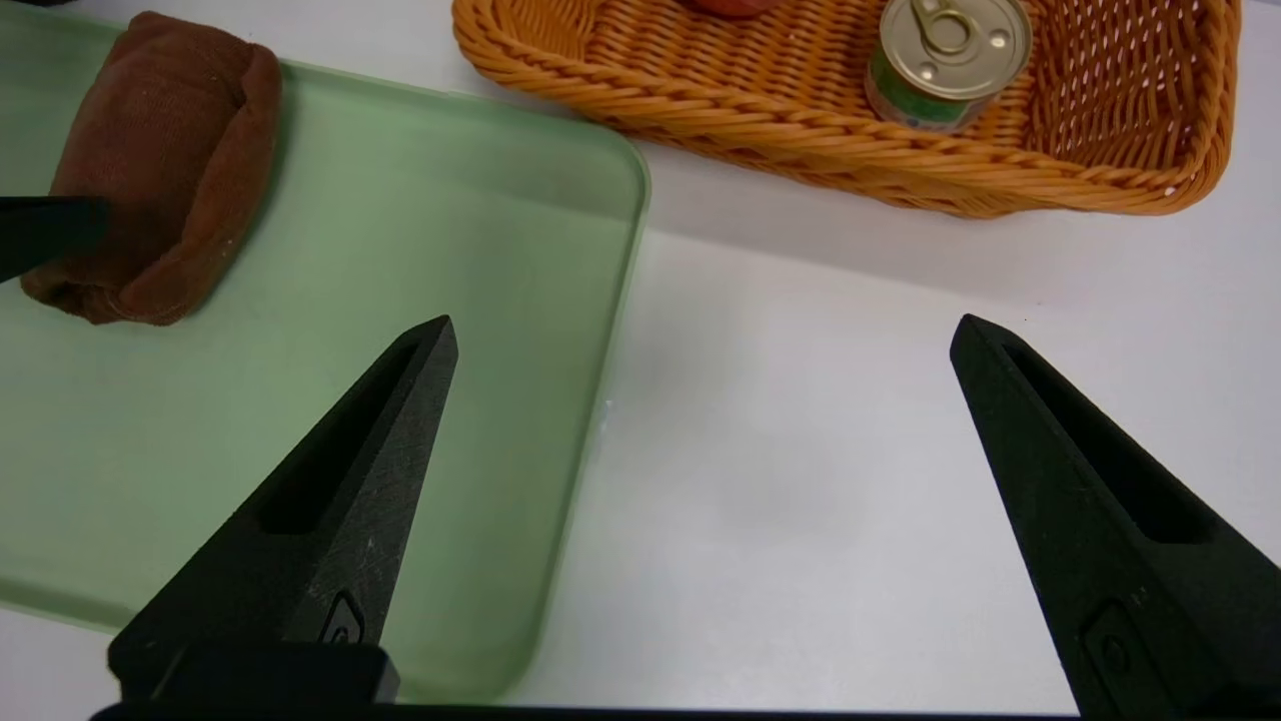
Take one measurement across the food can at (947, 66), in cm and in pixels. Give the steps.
Real size: about 6.6 cm
Opposite edges: (869, 66), (1025, 66)
Apparent size = 1025 - 869 = 156 px
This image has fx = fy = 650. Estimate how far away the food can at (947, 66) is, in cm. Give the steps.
Depth = focal length * real size / apparent size = 650 * 6.6 / 156 = 27.5 cm
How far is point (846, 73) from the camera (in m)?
0.327
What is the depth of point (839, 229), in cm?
32.2
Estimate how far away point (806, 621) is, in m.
0.279
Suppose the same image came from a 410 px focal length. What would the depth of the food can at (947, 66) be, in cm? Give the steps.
Depth = focal length * real size / apparent size = 410 * 6.6 / 156 = 17.3 cm
